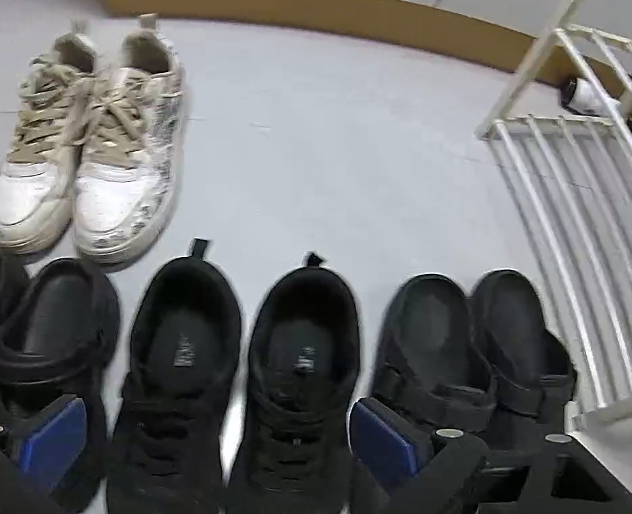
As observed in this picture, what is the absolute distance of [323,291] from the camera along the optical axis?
0.427m

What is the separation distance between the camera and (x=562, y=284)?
1.917 feet

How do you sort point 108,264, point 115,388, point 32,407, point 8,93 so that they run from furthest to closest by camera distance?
point 8,93 → point 108,264 → point 115,388 → point 32,407

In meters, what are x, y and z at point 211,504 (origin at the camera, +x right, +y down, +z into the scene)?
(-0.080, 0.204, 0.372)

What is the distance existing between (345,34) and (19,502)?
2.539 feet

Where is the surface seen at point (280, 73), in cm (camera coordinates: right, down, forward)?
(-4.2, -25.7, 67.0)

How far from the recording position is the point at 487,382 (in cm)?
42.7

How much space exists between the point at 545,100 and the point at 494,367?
0.515m

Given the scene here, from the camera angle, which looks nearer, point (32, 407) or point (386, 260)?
point (32, 407)

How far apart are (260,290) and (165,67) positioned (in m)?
0.287

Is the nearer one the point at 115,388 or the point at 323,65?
the point at 115,388

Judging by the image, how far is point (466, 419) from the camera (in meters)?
0.393

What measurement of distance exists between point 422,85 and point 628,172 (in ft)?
1.232

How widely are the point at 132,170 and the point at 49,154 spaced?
0.095 m

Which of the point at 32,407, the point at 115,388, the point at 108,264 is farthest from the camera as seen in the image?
the point at 108,264

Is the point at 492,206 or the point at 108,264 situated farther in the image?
the point at 492,206

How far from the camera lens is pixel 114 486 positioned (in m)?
0.360

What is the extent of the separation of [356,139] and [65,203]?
14.22 inches

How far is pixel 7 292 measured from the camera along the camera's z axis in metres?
0.416

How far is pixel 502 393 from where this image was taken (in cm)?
42.0

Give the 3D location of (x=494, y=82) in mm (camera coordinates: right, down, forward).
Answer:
(295, -277, 740)

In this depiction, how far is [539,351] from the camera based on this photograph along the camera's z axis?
489mm

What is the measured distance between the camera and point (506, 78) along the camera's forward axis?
751 millimetres
